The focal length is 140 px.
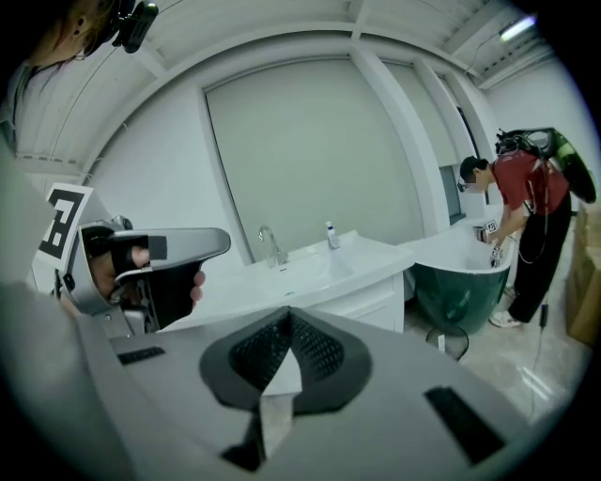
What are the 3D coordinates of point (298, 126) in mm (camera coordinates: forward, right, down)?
(970, 25, -918)

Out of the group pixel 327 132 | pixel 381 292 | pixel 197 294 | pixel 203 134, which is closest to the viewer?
pixel 197 294

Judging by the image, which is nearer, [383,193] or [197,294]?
[197,294]

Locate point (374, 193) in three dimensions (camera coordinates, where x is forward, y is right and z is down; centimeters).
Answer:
(107.0, 66.0, -38.7)

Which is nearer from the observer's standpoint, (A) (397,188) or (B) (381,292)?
(B) (381,292)

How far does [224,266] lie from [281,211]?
558 millimetres

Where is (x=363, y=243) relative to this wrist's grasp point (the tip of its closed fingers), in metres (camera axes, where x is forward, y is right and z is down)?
(0.608, 0.373, -0.035)

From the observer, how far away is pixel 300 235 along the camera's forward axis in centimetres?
106.8

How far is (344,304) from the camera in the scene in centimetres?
47.7

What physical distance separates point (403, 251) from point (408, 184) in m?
1.067

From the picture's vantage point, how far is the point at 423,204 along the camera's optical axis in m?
1.073

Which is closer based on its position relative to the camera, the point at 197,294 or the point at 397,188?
the point at 197,294

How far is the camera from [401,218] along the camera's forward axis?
1111mm

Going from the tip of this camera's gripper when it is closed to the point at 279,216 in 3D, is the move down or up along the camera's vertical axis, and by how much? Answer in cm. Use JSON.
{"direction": "up", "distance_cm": 22.9}

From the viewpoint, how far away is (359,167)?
1037mm

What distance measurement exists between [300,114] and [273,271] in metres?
1.252

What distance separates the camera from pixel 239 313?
0.431 m

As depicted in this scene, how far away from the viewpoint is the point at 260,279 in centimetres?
81.7

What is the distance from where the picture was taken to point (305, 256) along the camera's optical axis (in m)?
0.874

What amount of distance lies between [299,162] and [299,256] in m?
0.711

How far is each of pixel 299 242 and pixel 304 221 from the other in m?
0.168

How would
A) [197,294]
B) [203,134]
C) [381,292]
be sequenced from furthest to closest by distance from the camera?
[203,134], [381,292], [197,294]

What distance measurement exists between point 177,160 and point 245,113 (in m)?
0.669

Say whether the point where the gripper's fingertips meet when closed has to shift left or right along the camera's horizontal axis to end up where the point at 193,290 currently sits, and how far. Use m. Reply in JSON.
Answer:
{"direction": "left", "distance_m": 0.107}

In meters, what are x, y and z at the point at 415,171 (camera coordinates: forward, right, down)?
(1.025, 1.129, -0.646)

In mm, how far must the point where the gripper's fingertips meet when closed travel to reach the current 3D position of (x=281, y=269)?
743

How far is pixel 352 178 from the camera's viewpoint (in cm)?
104.4
